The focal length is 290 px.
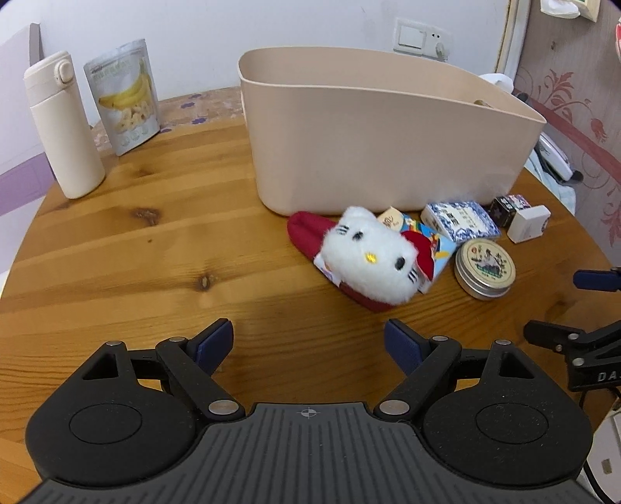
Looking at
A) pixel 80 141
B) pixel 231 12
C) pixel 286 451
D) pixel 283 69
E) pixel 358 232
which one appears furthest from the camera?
pixel 231 12

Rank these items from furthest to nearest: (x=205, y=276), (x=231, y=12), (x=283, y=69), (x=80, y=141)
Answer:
(x=231, y=12), (x=283, y=69), (x=80, y=141), (x=205, y=276)

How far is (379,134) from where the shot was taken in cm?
17.7

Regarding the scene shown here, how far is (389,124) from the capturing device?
0.560ft

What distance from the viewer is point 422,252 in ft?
0.542

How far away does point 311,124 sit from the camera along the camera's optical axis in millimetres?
167

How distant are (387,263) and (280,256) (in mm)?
88

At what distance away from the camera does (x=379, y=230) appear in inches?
6.73

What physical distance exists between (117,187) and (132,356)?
0.910 feet

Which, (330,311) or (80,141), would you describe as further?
(80,141)

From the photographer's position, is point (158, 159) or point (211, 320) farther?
point (158, 159)

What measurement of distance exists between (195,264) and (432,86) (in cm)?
37.5

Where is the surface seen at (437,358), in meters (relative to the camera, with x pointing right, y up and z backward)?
(0.041, -0.034, -0.083)

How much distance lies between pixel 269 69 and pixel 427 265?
28.1cm

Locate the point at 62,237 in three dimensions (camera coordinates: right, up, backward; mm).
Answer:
(-260, 18, -223)

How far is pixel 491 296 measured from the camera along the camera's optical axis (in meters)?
0.184

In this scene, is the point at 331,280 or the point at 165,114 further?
the point at 165,114

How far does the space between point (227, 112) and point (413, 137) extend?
1.117ft

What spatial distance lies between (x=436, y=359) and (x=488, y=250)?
163 millimetres

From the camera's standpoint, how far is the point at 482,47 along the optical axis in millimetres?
556

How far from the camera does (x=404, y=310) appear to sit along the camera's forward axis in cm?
18.8

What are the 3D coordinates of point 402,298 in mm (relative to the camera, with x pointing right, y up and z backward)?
(54, -26, -160)

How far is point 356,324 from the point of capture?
7.11 inches
